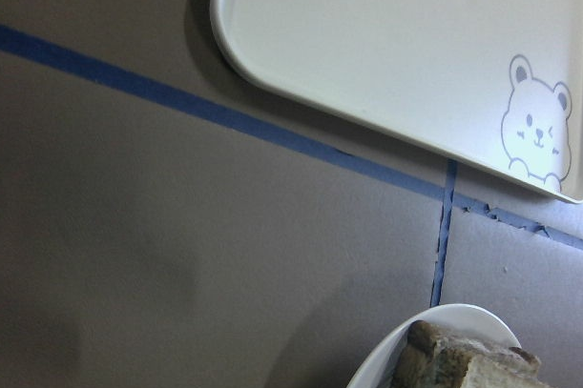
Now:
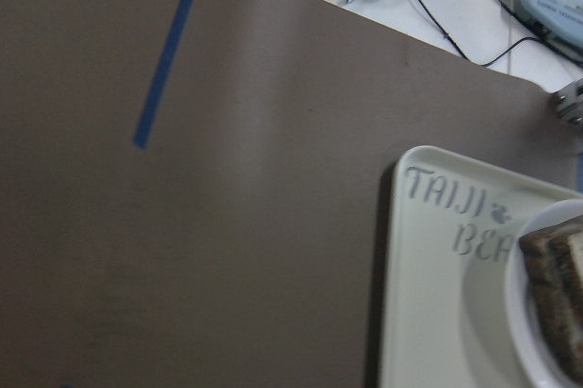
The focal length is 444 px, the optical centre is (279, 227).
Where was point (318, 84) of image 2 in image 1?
out of view
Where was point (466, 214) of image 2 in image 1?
out of view
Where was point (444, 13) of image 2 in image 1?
out of view
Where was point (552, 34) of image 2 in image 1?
out of view
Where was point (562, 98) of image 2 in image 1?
out of view
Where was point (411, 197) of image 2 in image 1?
out of view
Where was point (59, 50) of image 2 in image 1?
out of view
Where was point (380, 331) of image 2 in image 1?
out of view
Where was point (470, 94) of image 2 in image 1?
out of view
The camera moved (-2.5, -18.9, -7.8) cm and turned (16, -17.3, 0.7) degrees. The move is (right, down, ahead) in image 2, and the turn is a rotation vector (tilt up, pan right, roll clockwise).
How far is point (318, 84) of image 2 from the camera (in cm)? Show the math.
In image 1: out of view, so can't triangulate
Depth ≈ 37.2 cm
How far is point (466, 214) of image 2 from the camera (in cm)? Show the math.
In image 1: out of view, so can't triangulate
Depth ≈ 37.9 cm
